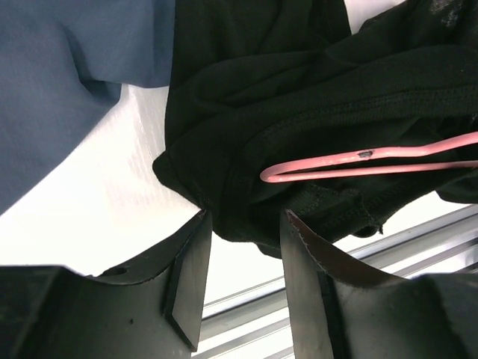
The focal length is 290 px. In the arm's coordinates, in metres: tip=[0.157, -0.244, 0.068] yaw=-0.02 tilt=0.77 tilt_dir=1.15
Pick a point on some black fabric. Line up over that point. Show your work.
Black fabric: pixel (274, 84)
Where the gripper would land: (244, 217)
Error right in the picture: about 0.017 m
Error up in the picture: about 0.066 m
Picture right, in the arm's axes = (cos(yaw), sin(yaw)) = (cos(-0.02), sin(-0.02)) = (1.000, -0.020)
Picture up, in the arm's axes = (-sin(yaw), cos(yaw)) = (0.020, 1.000)
Move = error right * picture right + error up * picture up = 0.017 * (1.000, -0.020) + 0.066 * (0.020, 1.000) = (0.018, 0.066) m
New position = tip + move = (0.157, -0.244) + (0.018, 0.066) = (0.175, -0.178) m
Distance to move = sqrt(0.018^2 + 0.066^2) = 0.068 m
Lined up to begin with (within 0.02 m)? 0.068 >= 0.02, so no
